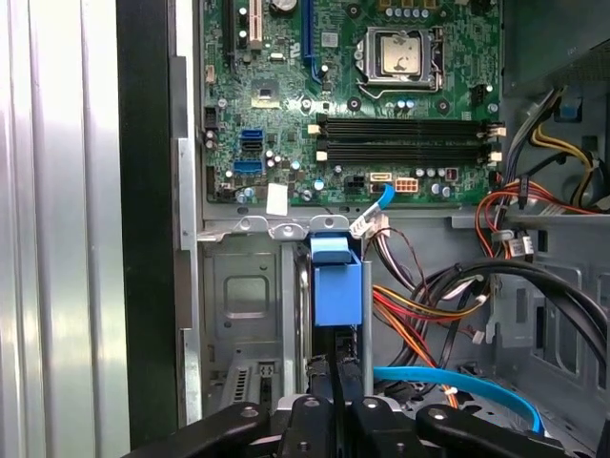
Comparing the disk at x=336, y=282 with point x=36, y=152, the nearer to the camera is the disk at x=336, y=282.
Comparing point x=105, y=101 with point x=456, y=412, the nearer to the camera is point x=456, y=412.
The camera is separated from point x=372, y=170 by 31 cm.
The distance from the disk at x=336, y=282 to point x=36, y=152 is 28 cm.
The distance between the lens and the green motherboard at x=381, y=94 is 30 cm.
